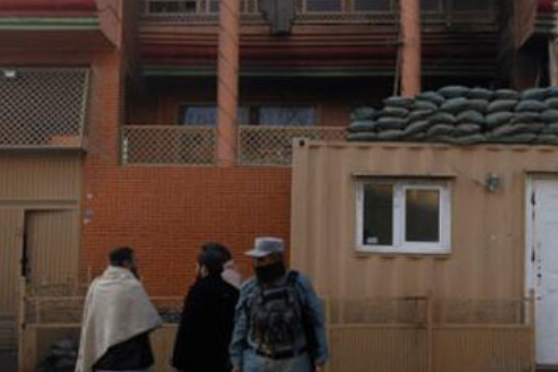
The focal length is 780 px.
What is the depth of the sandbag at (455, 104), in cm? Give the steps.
Opposite edges: (441, 106), (469, 106)
Actual size ≈ 33.0 cm
Size in pixels = 469 − 441 = 28 px
Depth = focal length × actual size / size in pixels = 780 × 33.0 / 28 = 919.3 cm
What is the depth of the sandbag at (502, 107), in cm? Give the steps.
Opposite edges: (487, 107), (516, 104)
Actual size ≈ 34.4 cm
Size in pixels = √((516 − 487)² + (107 − 104)²) = 29 px
Depth = focal length × actual size / size in pixels = 780 × 34.4 / 29 = 925.2 cm
